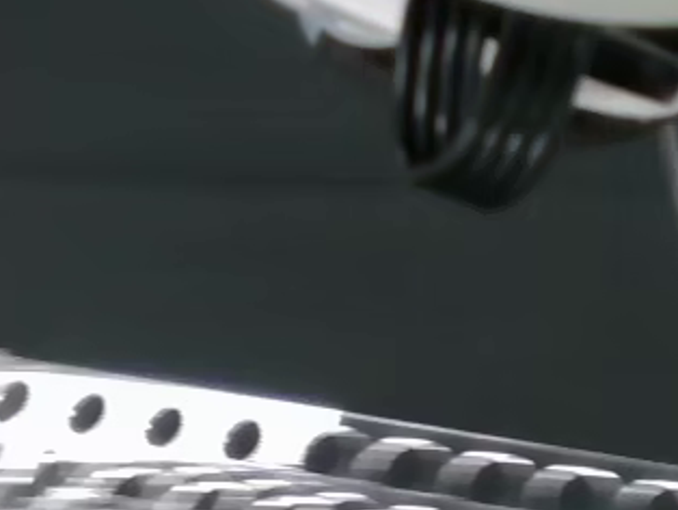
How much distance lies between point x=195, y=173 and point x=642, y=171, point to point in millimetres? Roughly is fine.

186 millimeters

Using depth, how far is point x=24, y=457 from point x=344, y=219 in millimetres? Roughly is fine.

158 millimeters

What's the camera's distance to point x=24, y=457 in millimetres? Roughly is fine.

449 millimeters

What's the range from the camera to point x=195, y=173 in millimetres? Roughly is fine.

563 millimeters

